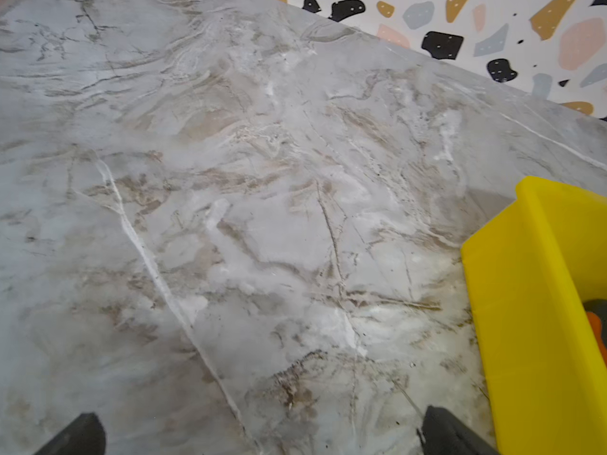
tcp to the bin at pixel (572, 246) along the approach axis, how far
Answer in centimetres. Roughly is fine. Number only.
18
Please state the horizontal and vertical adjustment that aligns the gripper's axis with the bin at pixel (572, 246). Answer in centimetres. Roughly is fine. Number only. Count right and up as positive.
[26, -3]
